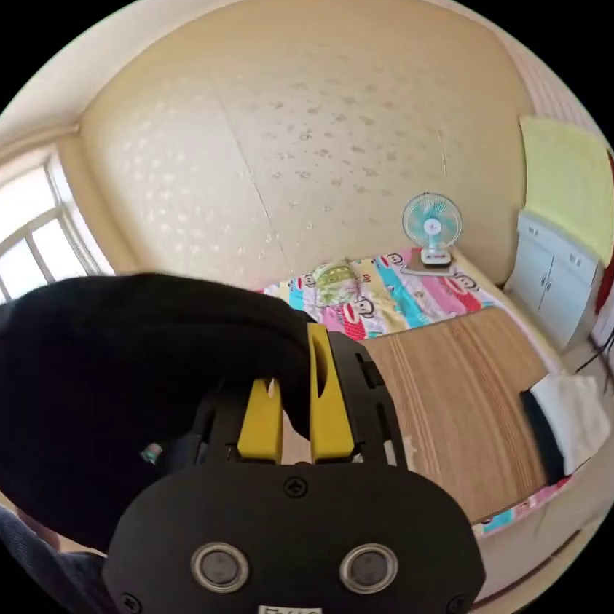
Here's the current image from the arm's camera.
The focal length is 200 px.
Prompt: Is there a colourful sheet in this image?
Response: yes

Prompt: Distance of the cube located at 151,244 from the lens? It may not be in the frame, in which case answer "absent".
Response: absent

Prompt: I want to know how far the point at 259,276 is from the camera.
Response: Relative to the camera, the point at 259,276 sits at a depth of 165 cm.

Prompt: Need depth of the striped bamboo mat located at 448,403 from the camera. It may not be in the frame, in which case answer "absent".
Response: The striped bamboo mat located at 448,403 has a depth from the camera of 56 cm.

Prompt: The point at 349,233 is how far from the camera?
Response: Along the camera's viewing axis, the point at 349,233 is 143 cm out.

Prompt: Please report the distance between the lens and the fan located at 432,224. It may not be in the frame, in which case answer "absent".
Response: From where the picture was taken, the fan located at 432,224 is about 106 cm away.

